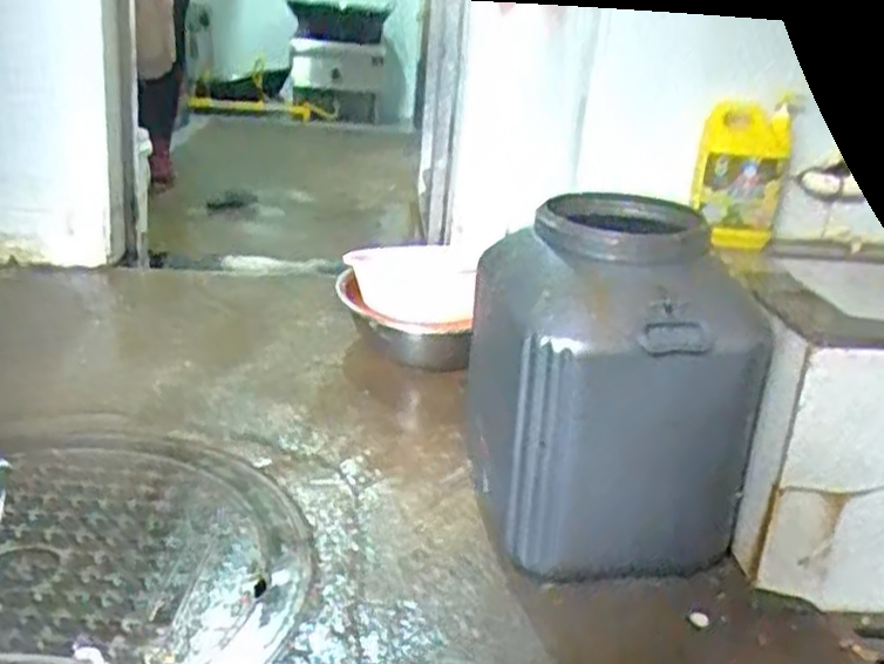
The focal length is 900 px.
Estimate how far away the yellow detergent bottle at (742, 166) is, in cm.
149.8
